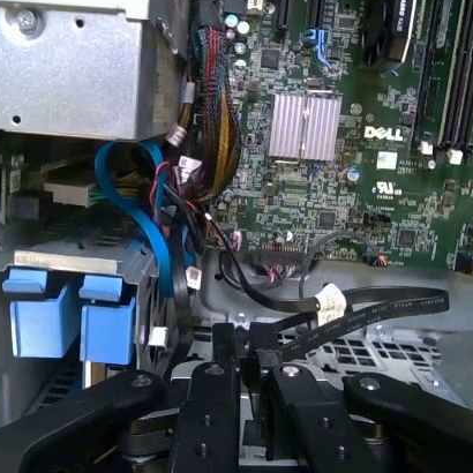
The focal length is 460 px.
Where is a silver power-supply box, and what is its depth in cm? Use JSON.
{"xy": [79, 2], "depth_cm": 16.1}
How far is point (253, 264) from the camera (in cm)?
33.0
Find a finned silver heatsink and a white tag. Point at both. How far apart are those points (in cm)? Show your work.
Finned silver heatsink: at (303, 133), depth ~ 30.2 cm
White tag: at (332, 300), depth ~ 22.5 cm
Difference across the image ~ 9.4 cm
Depth difference = 30.2 - 22.5 = 7.7 cm
Total distance = sqrt(difference across the image**2 + depth difference**2) = sqrt(9.4**2 + 7.7**2) = 12.2 cm
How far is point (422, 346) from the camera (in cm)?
33.7
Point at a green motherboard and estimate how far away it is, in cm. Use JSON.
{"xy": [429, 207], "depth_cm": 31.6}
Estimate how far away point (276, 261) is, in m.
0.322
